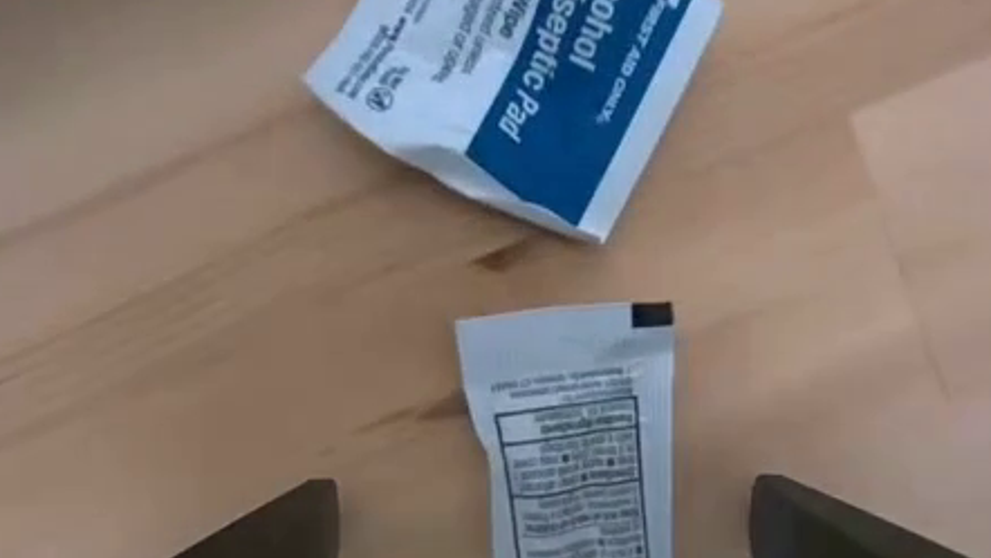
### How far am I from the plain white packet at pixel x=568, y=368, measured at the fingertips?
about 0.8in

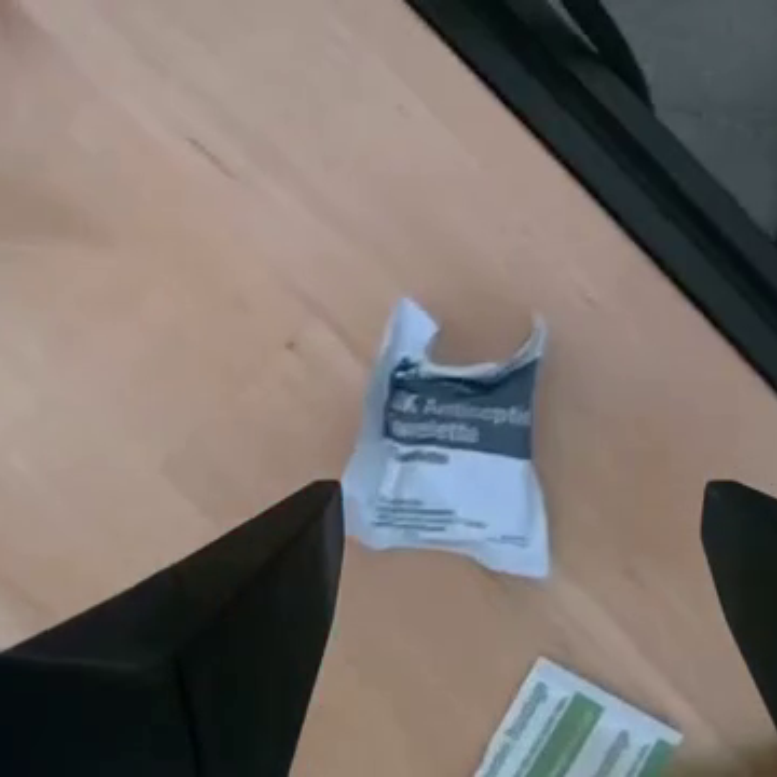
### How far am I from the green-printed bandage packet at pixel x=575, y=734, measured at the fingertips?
about 2.8in

